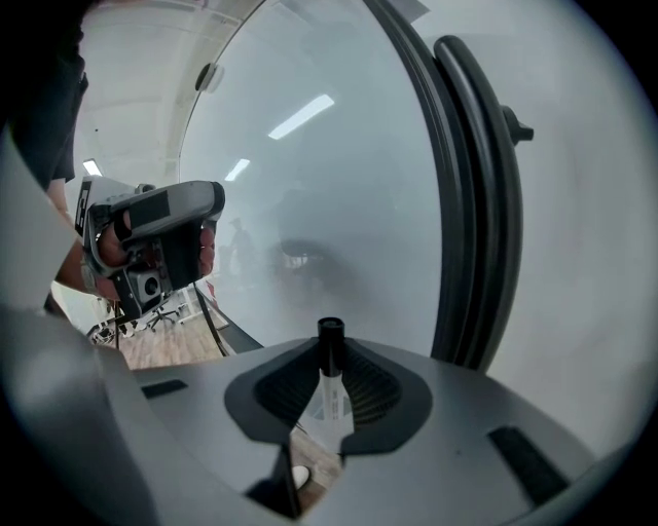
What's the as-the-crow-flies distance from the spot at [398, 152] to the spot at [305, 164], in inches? 3.4 in
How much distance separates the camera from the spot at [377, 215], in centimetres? 10.9 cm
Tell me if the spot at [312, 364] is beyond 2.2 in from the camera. yes
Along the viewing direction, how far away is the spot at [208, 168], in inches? 12.1 in
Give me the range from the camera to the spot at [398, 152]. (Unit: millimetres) 87 mm
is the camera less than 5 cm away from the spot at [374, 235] no
